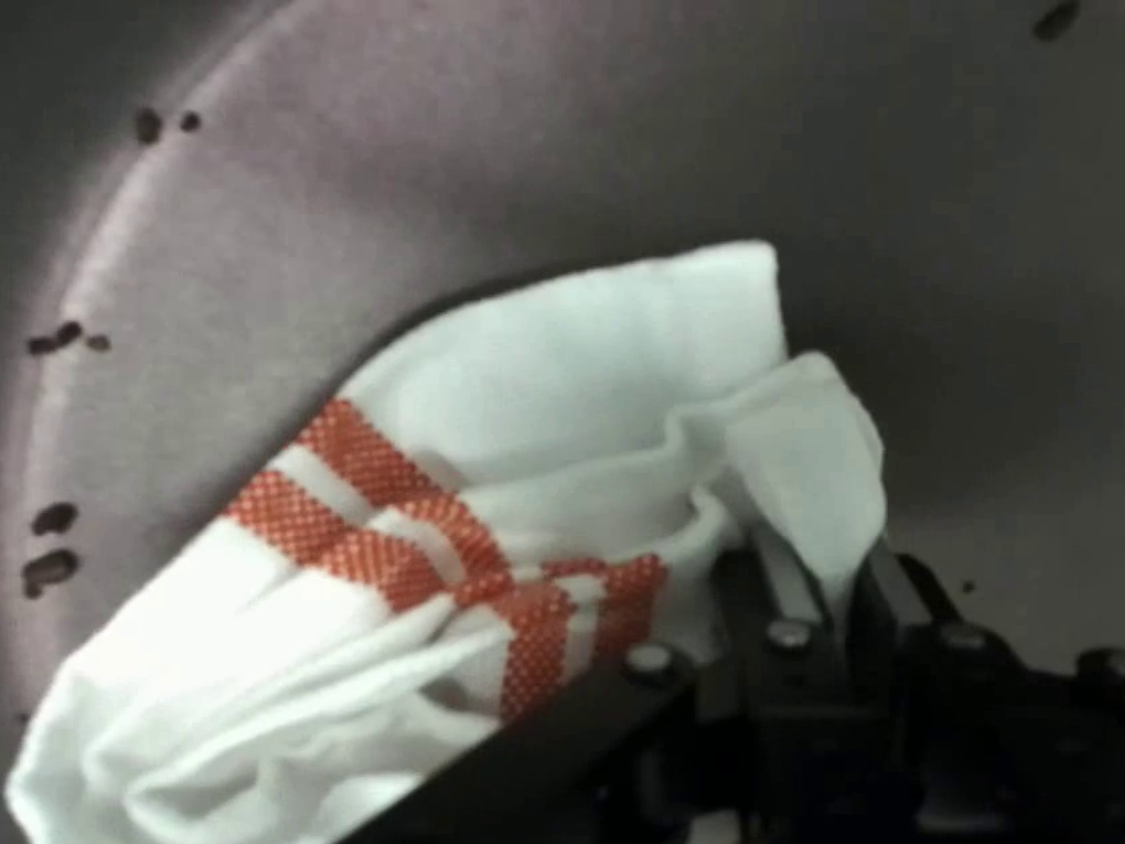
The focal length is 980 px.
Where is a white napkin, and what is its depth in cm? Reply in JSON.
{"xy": [485, 527], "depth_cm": 16.1}
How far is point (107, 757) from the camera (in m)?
0.156
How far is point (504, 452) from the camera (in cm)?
16.3
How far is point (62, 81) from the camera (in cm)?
13.3
